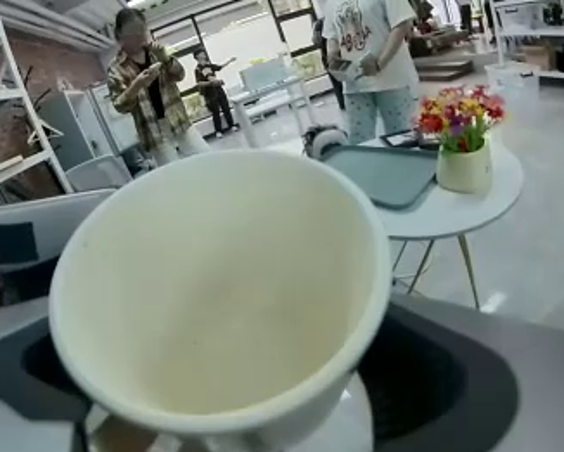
Of the spot at pixel x=294, y=2 and the spot at pixel x=97, y=130, the one in front from the camera's view is the spot at pixel x=97, y=130.
In the real scene, the spot at pixel x=113, y=149 and the spot at pixel x=353, y=14 are separated by 2.55m, point to point.
Of the two, the spot at pixel x=75, y=59 and the spot at pixel x=353, y=14, the farther is the spot at pixel x=75, y=59.
